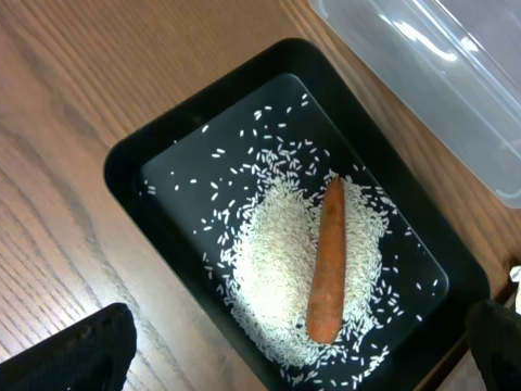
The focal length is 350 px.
In the gripper frame, the black tray seen at (288, 72)'s up/down displacement from the approach line is 3.4 centimetres up.
The remaining forward travel before the fingers are even with the black tray seen at (288, 72) is 25.0 centimetres.
